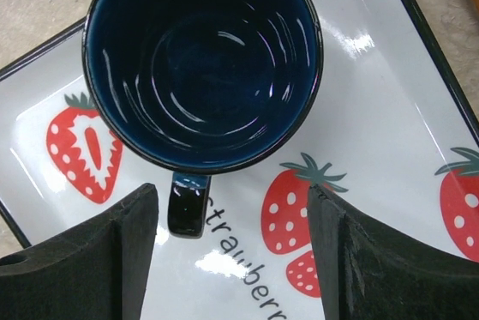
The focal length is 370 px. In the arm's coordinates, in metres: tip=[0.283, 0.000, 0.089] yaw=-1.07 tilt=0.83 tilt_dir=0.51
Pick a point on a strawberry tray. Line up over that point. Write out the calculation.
Strawberry tray: at (389, 142)
Spot straight below the gripper: (235, 169)
Offset right in the picture: about 0.094 m
Offset up in the picture: about 0.016 m
Picture right, in the arm's axes = (cos(yaw), sin(yaw)) = (cos(-1.07), sin(-1.07)) = (0.480, -0.877)
Picture up, in the arm's axes = (-sin(yaw), cos(yaw)) = (0.877, 0.480)
Move = offset right * picture right + offset up * picture up = 0.094 * (0.480, -0.877) + 0.016 * (0.877, 0.480) = (0.059, -0.075) m
Target = tip + move = (0.283, 0.000) + (0.059, -0.075) = (0.342, -0.075) m
Length of the move = sqrt(0.059^2 + (-0.075)^2) = 0.095 m
Lined up before the move (within 0.02 m)? 0.095 >= 0.02, so no
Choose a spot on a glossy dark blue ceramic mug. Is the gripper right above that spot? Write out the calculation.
Glossy dark blue ceramic mug: at (203, 48)
Spot straight below the gripper: (235, 169)
Offset right in the picture: about -0.015 m
Offset up in the picture: about 0.064 m
Picture right, in the arm's axes = (cos(yaw), sin(yaw)) = (cos(-1.07), sin(-1.07)) = (0.480, -0.877)
Picture up, in the arm's axes = (-sin(yaw), cos(yaw)) = (0.877, 0.480)
Move = offset right * picture right + offset up * picture up = -0.015 * (0.480, -0.877) + 0.064 * (0.877, 0.480) = (0.049, 0.044) m
Target = tip + move = (0.283, 0.000) + (0.049, 0.044) = (0.332, 0.044) m
Length of the move = sqrt(0.049^2 + 0.044^2) = 0.066 m
Lined up (within 0.02 m)? 0.066 >= 0.02, so no
